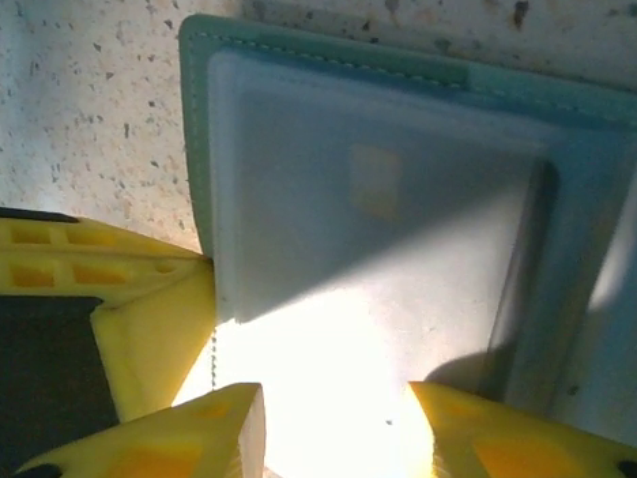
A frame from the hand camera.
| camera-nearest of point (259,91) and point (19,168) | point (259,91) |
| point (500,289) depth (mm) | 78 |
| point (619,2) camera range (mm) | 63 |
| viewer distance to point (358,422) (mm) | 109 |
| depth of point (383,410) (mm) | 103 |
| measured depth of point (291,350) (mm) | 113 |
